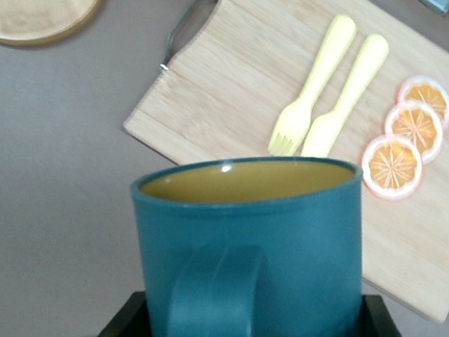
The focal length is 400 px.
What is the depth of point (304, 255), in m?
0.112
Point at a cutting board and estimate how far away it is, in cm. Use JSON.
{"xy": [213, 107], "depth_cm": 35.6}
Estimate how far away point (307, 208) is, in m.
0.111
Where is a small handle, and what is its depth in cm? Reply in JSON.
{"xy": [211, 311], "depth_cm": 9.6}
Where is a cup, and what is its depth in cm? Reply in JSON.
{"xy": [251, 240], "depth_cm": 10.8}
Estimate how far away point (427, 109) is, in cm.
38.6
